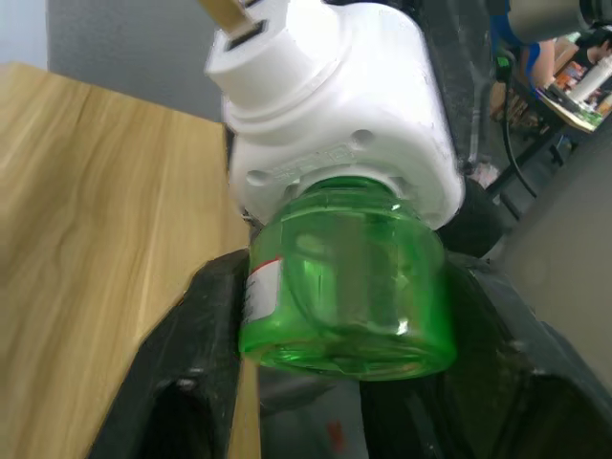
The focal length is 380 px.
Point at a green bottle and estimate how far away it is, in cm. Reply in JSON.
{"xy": [347, 298], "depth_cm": 6.5}
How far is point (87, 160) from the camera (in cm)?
40.0
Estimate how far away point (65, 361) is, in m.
0.264
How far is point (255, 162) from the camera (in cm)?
8.3
